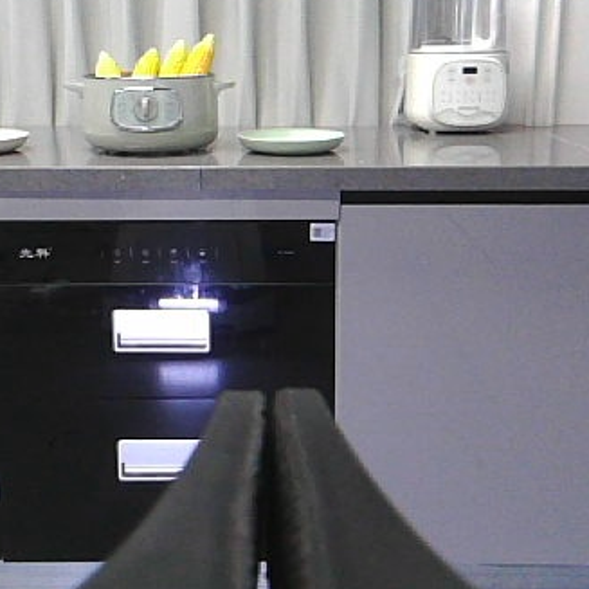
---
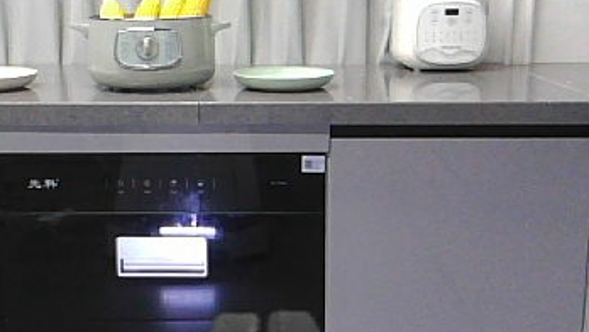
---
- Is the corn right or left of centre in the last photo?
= left
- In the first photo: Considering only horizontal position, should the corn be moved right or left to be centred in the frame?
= right
